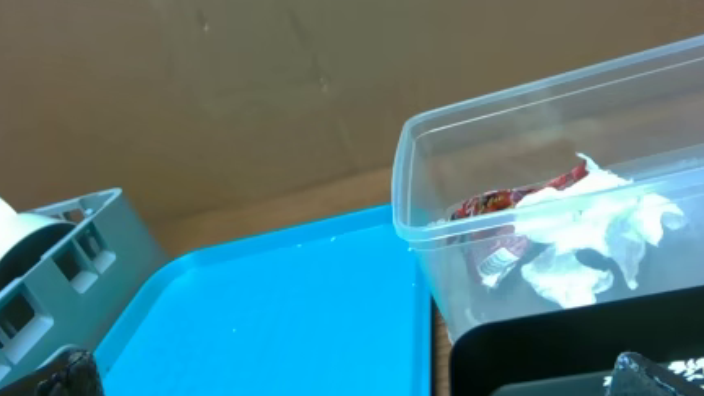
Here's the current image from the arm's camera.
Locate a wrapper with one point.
(551, 222)
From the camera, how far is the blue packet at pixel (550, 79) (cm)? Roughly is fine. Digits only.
not found
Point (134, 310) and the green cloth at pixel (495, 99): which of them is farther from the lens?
not in view
